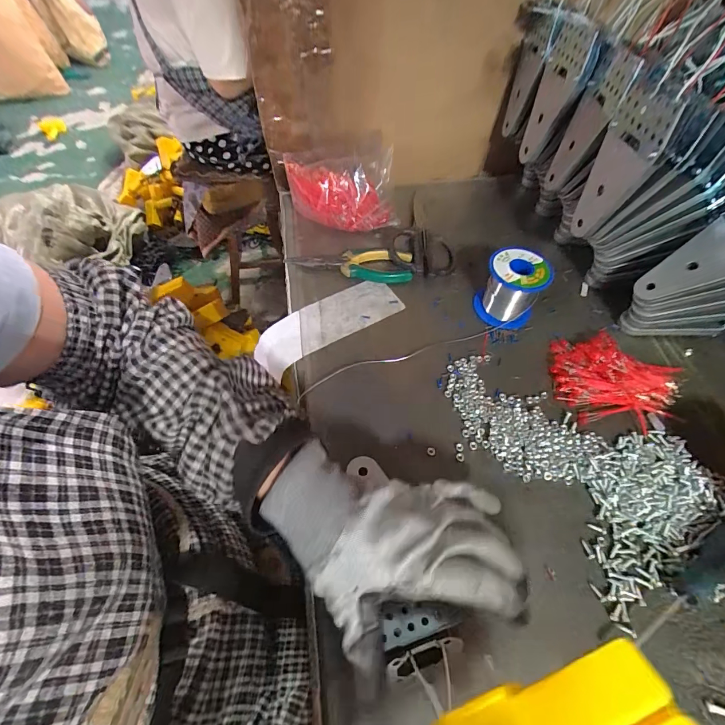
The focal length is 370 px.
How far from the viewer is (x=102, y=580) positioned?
165 mm

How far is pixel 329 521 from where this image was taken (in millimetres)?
231

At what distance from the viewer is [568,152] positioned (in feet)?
1.290

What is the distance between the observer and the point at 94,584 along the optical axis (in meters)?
0.161

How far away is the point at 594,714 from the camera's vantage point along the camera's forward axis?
0.170 m

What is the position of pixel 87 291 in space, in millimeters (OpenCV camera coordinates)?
(-203, -52, 275)

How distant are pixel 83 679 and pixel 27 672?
0.034 metres

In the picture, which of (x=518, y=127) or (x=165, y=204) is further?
(x=165, y=204)

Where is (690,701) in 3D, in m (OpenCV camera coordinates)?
(0.225, 0.232, 0.255)

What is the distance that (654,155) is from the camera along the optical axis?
308 mm

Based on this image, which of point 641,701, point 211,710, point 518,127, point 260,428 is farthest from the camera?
point 518,127

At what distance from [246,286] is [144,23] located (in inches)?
34.75

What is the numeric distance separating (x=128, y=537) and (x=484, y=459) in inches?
10.92

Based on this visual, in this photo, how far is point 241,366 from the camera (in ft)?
1.000

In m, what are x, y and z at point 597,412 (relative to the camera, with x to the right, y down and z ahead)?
(0.232, 0.049, 0.368)

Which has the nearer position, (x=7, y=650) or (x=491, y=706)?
(x=7, y=650)

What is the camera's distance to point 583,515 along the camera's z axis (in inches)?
12.44

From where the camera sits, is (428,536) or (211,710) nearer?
(428,536)

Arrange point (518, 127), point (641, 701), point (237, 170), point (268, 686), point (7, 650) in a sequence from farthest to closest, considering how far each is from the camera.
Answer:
point (237, 170) → point (518, 127) → point (268, 686) → point (641, 701) → point (7, 650)

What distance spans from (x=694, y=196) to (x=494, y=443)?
0.296 metres

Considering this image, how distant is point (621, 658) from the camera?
0.182 metres

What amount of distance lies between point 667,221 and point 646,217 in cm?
2.6

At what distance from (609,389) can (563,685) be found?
0.278 m
